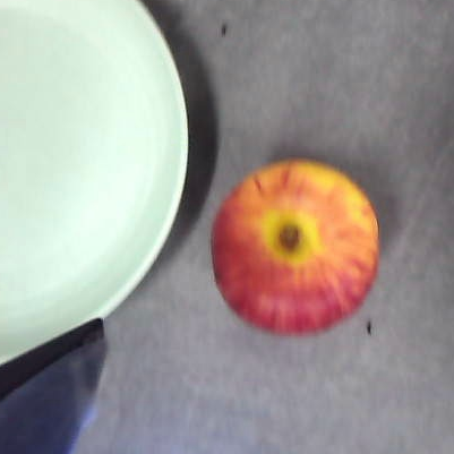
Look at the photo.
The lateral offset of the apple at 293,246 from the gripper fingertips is 0.2 centimetres to the right.
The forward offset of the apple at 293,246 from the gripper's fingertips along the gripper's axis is 6.5 centimetres.
